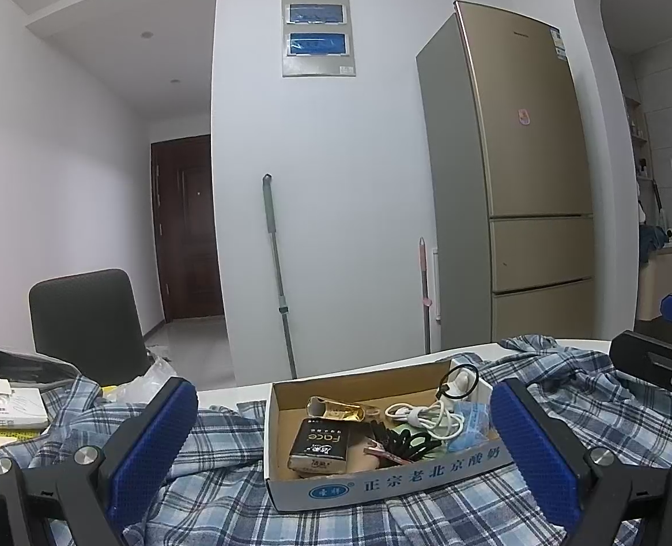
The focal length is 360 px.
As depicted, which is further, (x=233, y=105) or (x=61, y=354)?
(x=233, y=105)

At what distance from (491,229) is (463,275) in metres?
0.297

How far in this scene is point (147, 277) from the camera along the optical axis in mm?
3532

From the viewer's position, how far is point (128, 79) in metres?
2.399

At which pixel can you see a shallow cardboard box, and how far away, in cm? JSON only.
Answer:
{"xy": [403, 485], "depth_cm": 25.1}

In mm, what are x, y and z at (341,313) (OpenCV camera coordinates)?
(23, 173, 1515)

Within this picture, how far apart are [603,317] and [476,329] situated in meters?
0.752

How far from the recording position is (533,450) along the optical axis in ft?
0.263

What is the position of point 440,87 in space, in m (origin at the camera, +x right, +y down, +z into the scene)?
(0.421, -0.759, 1.265)

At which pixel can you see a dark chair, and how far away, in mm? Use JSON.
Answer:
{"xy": [86, 327], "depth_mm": 835}

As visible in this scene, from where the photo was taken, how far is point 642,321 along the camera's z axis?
1356mm

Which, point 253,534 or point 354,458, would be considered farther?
point 354,458

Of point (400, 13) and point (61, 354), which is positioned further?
point (400, 13)

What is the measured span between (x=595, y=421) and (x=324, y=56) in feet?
5.308

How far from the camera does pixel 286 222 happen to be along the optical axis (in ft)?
4.740

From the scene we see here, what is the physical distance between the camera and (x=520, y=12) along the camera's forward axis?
1.461 metres

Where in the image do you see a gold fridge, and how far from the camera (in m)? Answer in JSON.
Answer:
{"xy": [518, 177], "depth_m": 1.051}

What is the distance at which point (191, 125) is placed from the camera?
3656 mm

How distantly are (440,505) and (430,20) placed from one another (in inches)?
76.41

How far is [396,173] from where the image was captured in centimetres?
149.3
